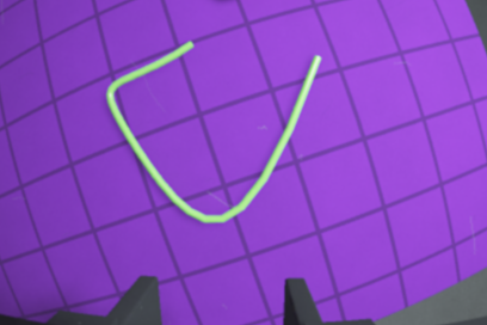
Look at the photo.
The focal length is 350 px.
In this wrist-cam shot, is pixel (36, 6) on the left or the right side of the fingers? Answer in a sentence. In the photo, pixel (36, 6) is found to the left of the gripper.
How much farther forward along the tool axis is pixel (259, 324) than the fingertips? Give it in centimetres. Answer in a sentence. Measured along the approach axis, the fingertips are short of pixel (259, 324) by 12.1 centimetres.
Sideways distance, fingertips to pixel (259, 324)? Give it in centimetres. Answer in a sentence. The lateral shift required before the jaws line up with pixel (259, 324) is 1.9 centimetres right.
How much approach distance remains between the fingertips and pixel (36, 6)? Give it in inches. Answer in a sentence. The forward offset of pixel (36, 6) from the gripper's fingertips along the gripper's axis is 4.9 inches.
